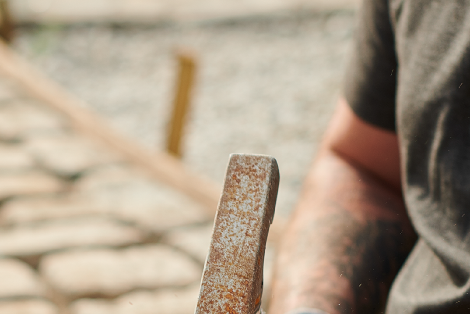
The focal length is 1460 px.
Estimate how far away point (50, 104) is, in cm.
288.6
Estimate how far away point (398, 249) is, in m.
1.234
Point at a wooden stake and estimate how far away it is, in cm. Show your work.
Pixel: (181, 101)
Endpoints: (173, 155), (188, 51)
Apparent size = sqrt((188 - 173)**2 + (155 - 51)**2) = 105 px
Actual size ~ 19.1 cm
Distance from the camera = focal length * actual size / apparent size = 1460 * 19.1 / 105 = 265.6 cm
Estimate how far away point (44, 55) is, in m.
3.728
